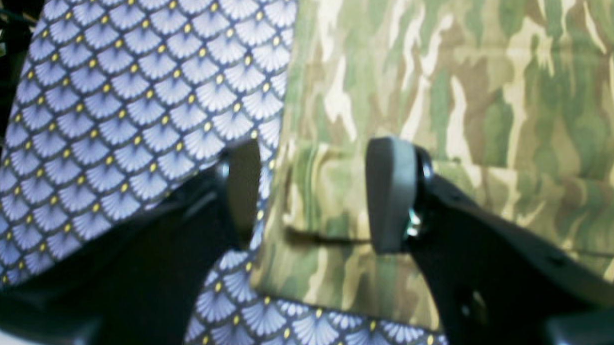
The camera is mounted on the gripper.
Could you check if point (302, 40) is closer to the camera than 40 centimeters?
yes

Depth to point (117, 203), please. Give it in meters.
That's 0.228 meters.

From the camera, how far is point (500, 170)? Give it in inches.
The camera is 7.2 inches from point (500, 170).

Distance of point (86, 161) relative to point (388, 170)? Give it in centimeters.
approx 25.9 centimeters

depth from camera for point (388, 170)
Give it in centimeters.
9.1 centimeters.

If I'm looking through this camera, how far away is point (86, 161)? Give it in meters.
Roughly 0.236 meters from the viewpoint.

